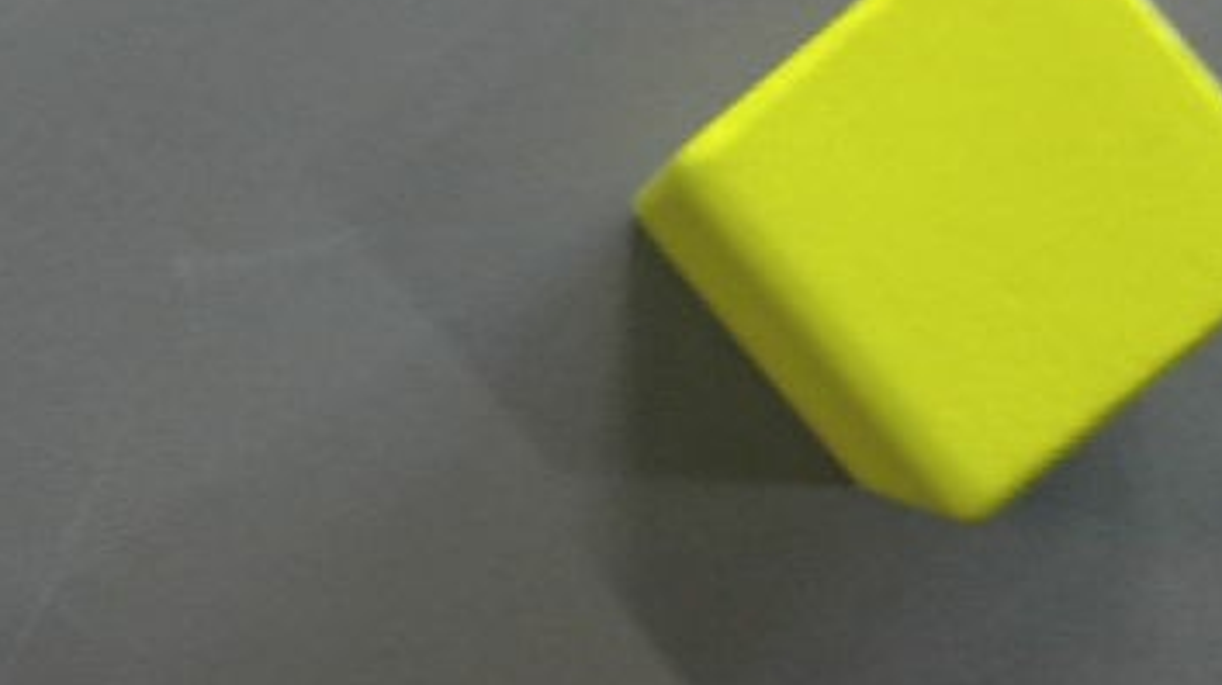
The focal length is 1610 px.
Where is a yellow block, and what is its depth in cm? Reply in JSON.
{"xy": [995, 198], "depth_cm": 16.4}
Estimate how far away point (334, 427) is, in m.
0.21
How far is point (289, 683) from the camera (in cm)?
21.5
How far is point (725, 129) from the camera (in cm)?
16.5
